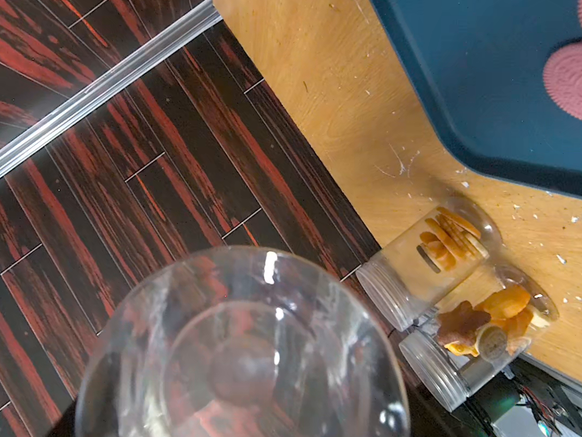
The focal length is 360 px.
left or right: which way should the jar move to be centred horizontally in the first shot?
left

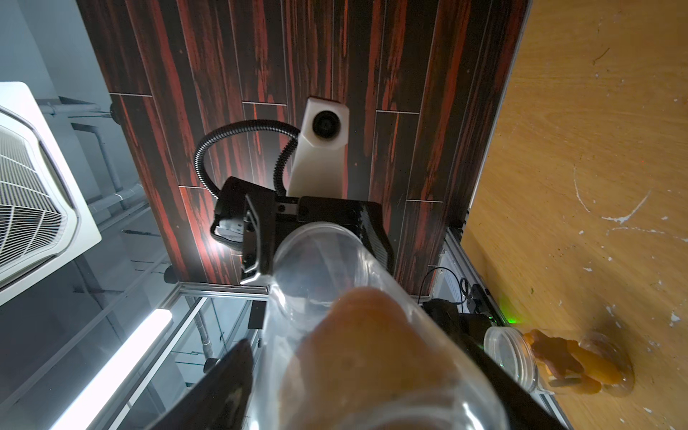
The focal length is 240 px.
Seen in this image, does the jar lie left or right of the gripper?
right

